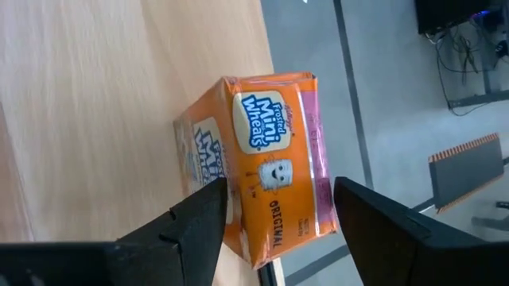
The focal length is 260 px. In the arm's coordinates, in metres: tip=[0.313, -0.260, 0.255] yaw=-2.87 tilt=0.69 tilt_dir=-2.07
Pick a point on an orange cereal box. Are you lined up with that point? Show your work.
Orange cereal box: pixel (270, 159)
Where the gripper would land if it went straight down: (284, 187)
Error right in the image ≈ -0.014 m
Error up in the image ≈ 0.011 m
Image right, in the arm's axes = (cos(yaw), sin(yaw)) = (cos(-2.87), sin(-2.87)) = (-0.963, -0.268)
Image up, in the arm's axes = (-sin(yaw), cos(yaw)) = (0.268, -0.963)
Move = error right × image right + error up × image up = -0.014 × (-0.963, -0.268) + 0.011 × (0.268, -0.963) = (0.016, -0.007) m
Goal = tip + move = (0.313, -0.260) + (0.016, -0.007) = (0.329, -0.267) m
Length of the move = √(0.016² + (-0.007)²) = 0.017 m
Lined up (within 0.02 m)? 0.017 < 0.02, so yes
